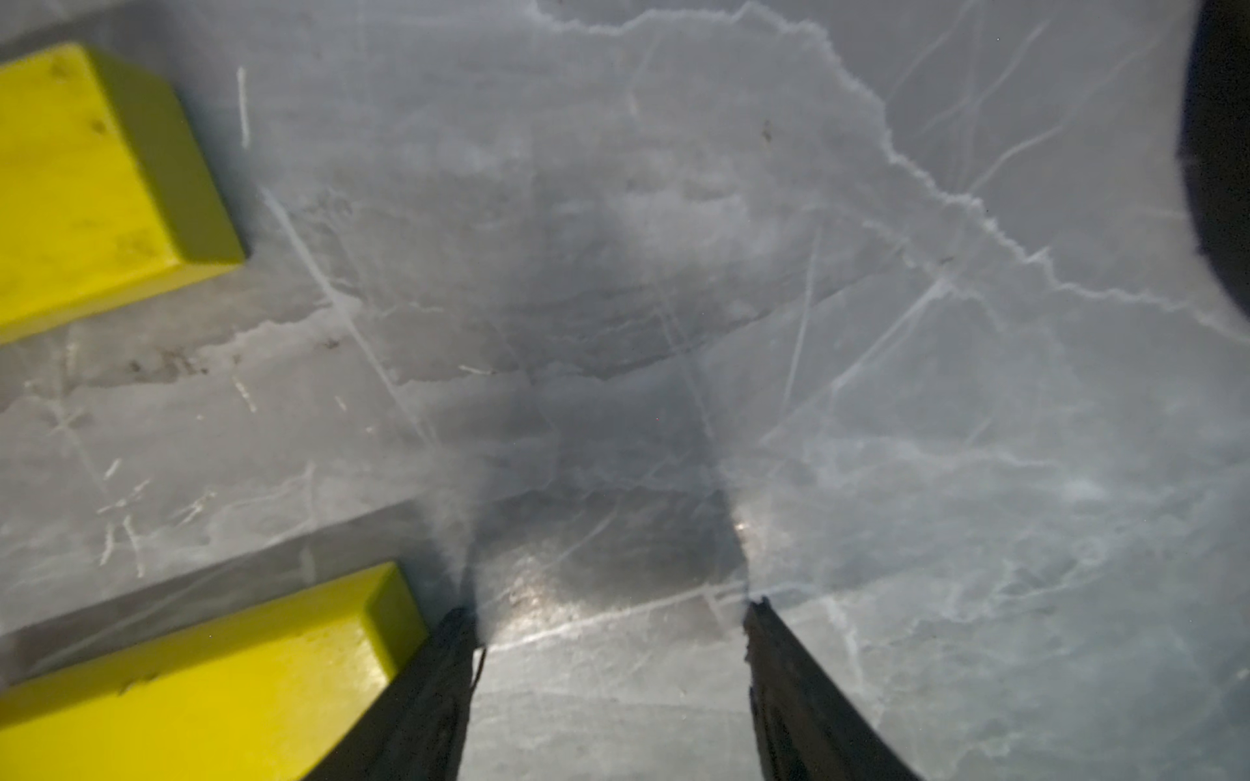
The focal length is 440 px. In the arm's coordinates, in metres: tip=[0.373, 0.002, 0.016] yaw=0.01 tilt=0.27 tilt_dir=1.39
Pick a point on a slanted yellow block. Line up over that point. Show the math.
Slanted yellow block: at (236, 698)
Going straight down, the gripper lands at: (613, 615)
Error right in the picture ≈ -0.072 m
Error up in the picture ≈ -0.003 m
Picture right, in the arm's axes = (cos(yaw), sin(yaw)) = (cos(0.01), sin(0.01)) = (1.000, 0.010)
Picture up, in the arm's axes = (-sin(yaw), cos(yaw)) = (-0.010, 1.000)
Move = error right * picture right + error up * picture up = -0.072 * (1.000, 0.010) + (-0.003) * (-0.010, 1.000) = (-0.072, -0.004) m
Goal = tip + move = (0.373, 0.002) + (-0.072, -0.004) = (0.301, -0.002) m
Length of the move = sqrt((-0.072)^2 + (-0.004)^2) = 0.072 m
Lined up to begin with (within 0.02 m)? 0.072 >= 0.02, so no
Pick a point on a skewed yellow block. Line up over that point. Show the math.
Skewed yellow block: at (114, 223)
Going straight down, the gripper lands at: (613, 615)
Error right in the picture ≈ -0.075 m
Error up in the picture ≈ 0.076 m
Picture right, in the arm's axes = (cos(yaw), sin(yaw)) = (cos(0.01), sin(0.01)) = (1.000, 0.010)
Picture up, in the arm's axes = (-sin(yaw), cos(yaw)) = (-0.010, 1.000)
Move = error right * picture right + error up * picture up = -0.075 * (1.000, 0.010) + 0.076 * (-0.010, 1.000) = (-0.076, 0.075) m
Goal = tip + move = (0.373, 0.002) + (-0.076, 0.075) = (0.297, 0.077) m
Length of the move = sqrt((-0.076)^2 + 0.075^2) = 0.107 m
Lined up to begin with (within 0.02 m)? 0.107 >= 0.02, so no
